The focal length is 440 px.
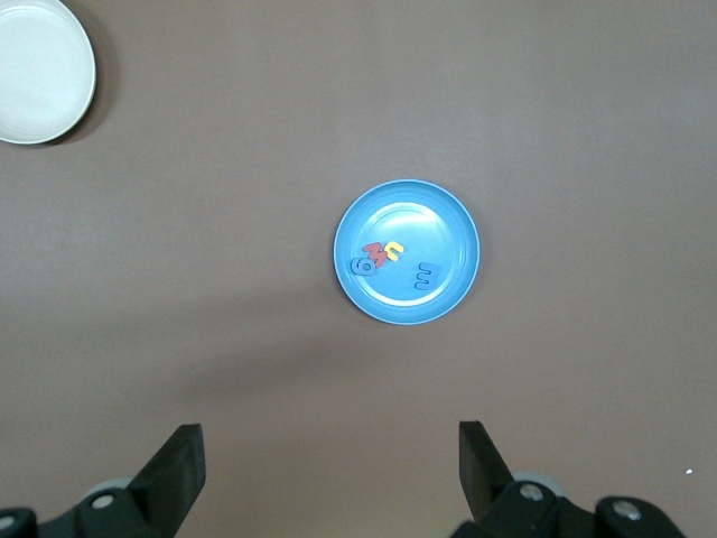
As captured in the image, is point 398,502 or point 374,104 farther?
point 398,502

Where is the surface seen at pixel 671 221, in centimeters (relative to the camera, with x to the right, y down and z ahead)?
(43.5, -6.9, 60.1)

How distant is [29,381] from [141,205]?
314 millimetres

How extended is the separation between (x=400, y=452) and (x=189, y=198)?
1.560 feet

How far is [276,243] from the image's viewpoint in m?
0.61

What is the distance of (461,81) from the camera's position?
58.2 cm

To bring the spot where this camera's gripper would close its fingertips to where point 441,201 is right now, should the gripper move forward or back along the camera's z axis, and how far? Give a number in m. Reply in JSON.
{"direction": "forward", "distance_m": 0.424}

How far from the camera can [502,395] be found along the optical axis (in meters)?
0.63

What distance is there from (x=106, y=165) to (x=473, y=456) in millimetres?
640

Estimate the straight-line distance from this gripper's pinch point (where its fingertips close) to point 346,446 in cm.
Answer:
51.8

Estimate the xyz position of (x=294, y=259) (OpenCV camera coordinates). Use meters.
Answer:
(-0.094, -0.016, 0.610)

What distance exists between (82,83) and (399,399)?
61.7cm

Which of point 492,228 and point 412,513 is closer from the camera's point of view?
point 492,228

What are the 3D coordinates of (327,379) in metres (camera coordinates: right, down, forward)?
(-0.048, 0.158, 0.630)

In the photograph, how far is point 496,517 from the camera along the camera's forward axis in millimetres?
95

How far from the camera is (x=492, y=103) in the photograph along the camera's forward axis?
1.918ft

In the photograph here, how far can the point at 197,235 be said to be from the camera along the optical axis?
1.993ft

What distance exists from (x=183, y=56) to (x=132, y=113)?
10.4 cm

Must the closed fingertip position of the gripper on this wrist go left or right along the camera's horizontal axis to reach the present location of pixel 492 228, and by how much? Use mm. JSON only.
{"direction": "right", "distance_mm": 194}

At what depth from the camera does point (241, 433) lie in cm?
64.0

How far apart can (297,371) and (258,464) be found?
15.7 cm

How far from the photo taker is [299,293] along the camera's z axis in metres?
0.62

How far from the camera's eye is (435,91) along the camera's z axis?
0.58 meters

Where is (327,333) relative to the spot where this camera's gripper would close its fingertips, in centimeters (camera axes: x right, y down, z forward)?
(-3.7, 3.0, 45.8)

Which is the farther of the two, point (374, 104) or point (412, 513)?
point (412, 513)
